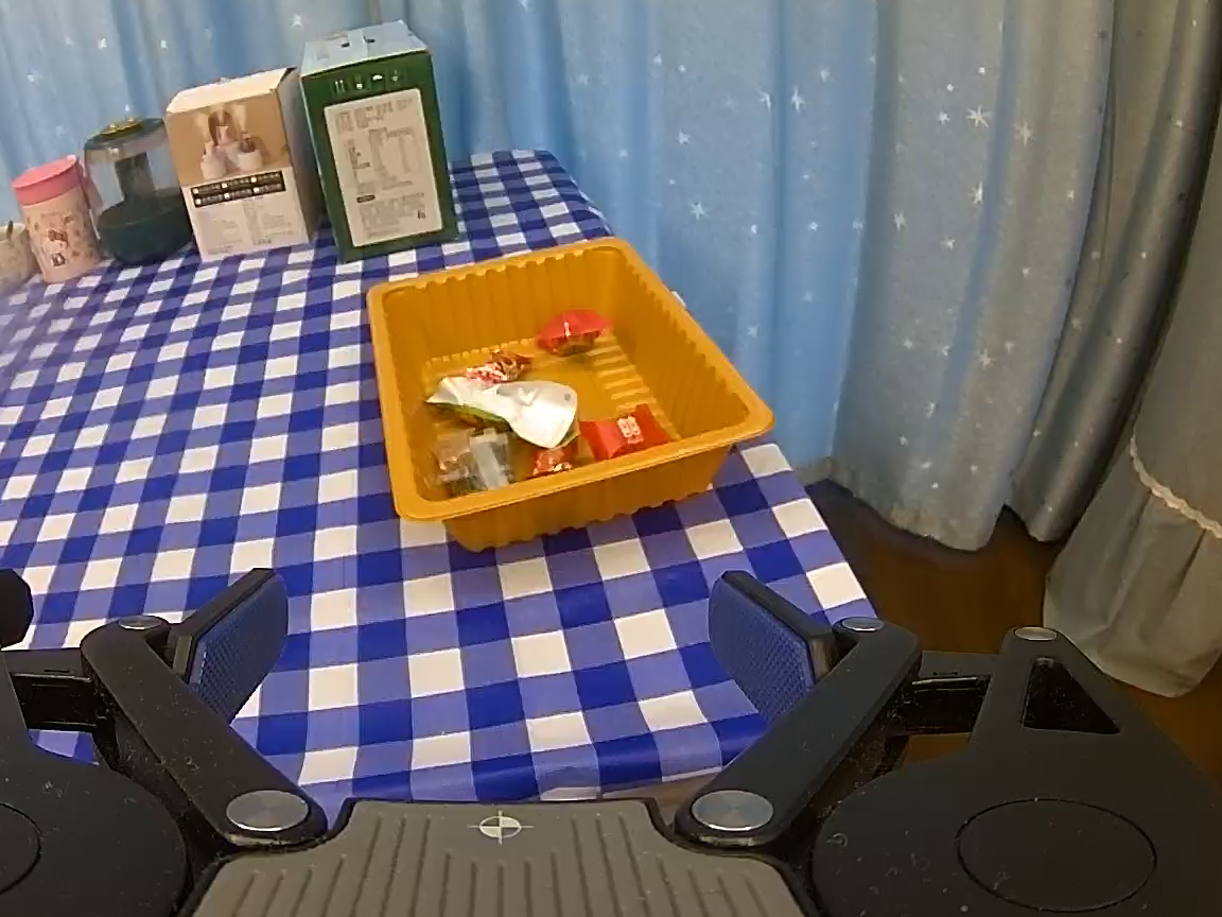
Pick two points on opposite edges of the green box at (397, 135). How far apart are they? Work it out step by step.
Physical span ~ 12.5 cm
Opposite edges: (315, 152), (442, 127)
Span in the image = sqrt((442 - 315)**2 + (152 - 127)**2) = 129 px
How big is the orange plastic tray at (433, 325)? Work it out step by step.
Physical span ~ 21.2 cm
Opposite edges: (384, 426), (723, 356)
Span in the image = sqrt((723 - 384)**2 + (426 - 356)**2) = 346 px
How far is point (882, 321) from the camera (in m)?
1.163
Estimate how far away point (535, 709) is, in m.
0.368
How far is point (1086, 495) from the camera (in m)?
1.157
